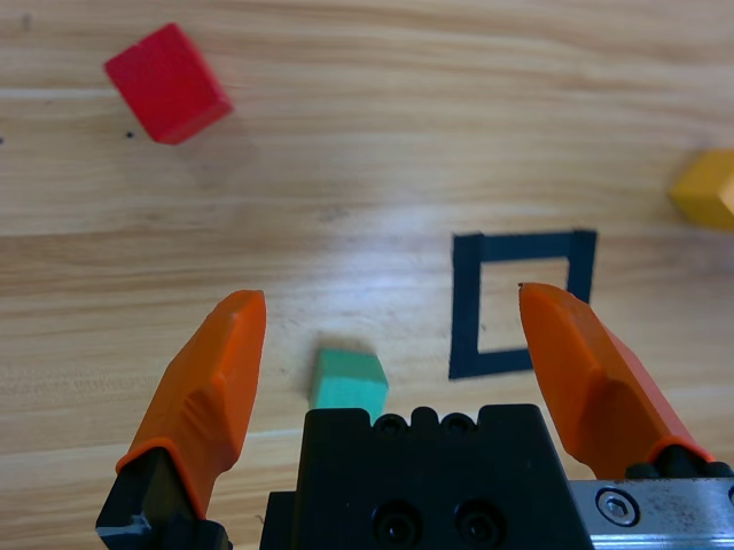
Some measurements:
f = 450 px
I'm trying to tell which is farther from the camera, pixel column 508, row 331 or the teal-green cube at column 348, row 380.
pixel column 508, row 331
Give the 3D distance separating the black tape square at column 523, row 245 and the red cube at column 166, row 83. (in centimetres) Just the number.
22.8
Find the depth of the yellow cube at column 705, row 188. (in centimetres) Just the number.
27.9
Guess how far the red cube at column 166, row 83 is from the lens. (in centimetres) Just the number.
21.0
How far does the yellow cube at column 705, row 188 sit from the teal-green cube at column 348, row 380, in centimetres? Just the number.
25.2
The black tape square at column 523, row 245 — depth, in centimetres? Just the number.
30.0
